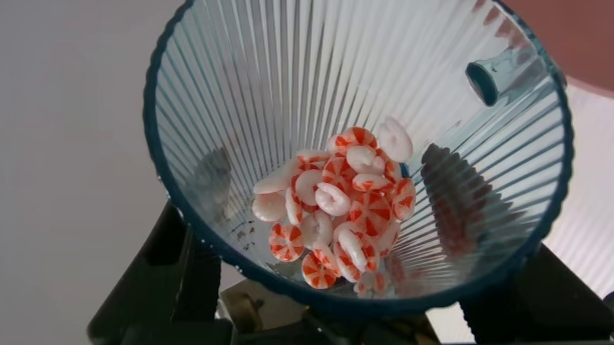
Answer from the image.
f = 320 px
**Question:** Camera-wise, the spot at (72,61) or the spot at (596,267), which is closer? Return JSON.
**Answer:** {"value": "spot at (596,267)"}

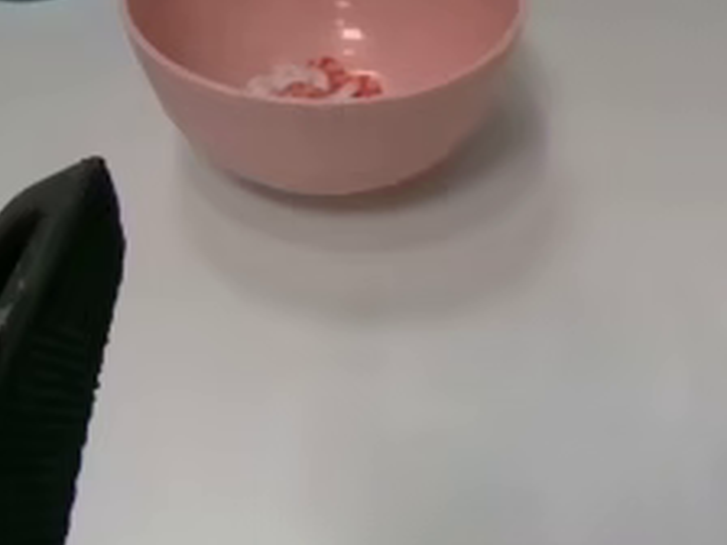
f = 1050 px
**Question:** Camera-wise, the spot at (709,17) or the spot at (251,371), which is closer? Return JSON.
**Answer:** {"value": "spot at (251,371)"}

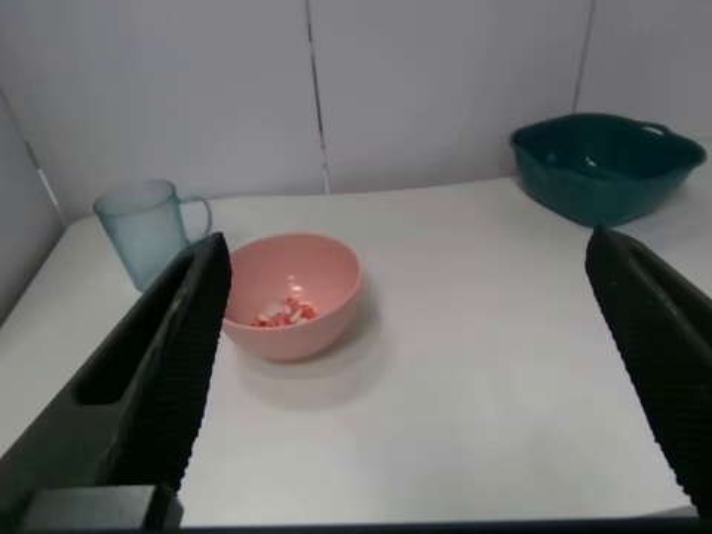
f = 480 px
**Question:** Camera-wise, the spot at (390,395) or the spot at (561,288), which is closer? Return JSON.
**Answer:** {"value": "spot at (390,395)"}

